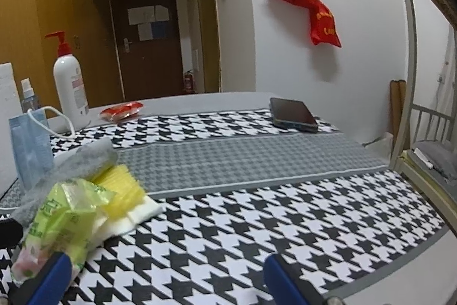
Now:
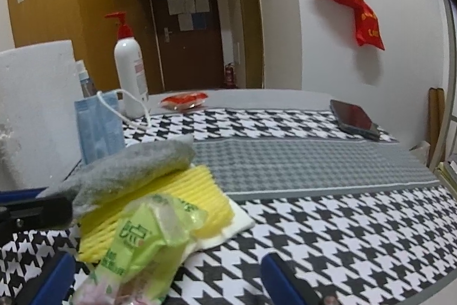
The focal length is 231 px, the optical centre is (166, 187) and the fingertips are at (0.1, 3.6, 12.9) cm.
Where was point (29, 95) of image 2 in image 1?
out of view
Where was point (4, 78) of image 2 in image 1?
out of view
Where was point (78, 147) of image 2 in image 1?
[13, 160]
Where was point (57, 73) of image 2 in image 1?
out of view
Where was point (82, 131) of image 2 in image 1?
[16, 146]
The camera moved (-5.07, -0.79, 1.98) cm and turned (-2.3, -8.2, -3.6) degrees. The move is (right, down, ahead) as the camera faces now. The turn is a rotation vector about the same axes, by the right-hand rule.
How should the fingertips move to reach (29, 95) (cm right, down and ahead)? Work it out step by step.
Match in image 1: out of view, so can't triangulate
Estimated depth ≈ 18.5 cm
Right of the camera ≈ -13.6 cm
Down from the camera ≈ -9.1 cm
From the fingertips = (right, down, depth) − fingertips = (-13.6, -9.1, 18.5) − (0.1, 3.6, 12.9) = (-13.7, -12.7, 5.6) cm
Is that point where the fingertips would close? no
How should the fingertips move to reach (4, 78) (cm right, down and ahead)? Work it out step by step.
Match in image 1: out of view, so can't triangulate
Estimated depth ≈ 14.8 cm
Right of the camera ≈ -14.3 cm
Down from the camera ≈ -9.7 cm
From the fingertips = (right, down, depth) − fingertips = (-14.3, -9.7, 14.8) − (0.1, 3.6, 12.9) = (-14.4, -13.3, 1.9) cm
Is that point where the fingertips would close? no
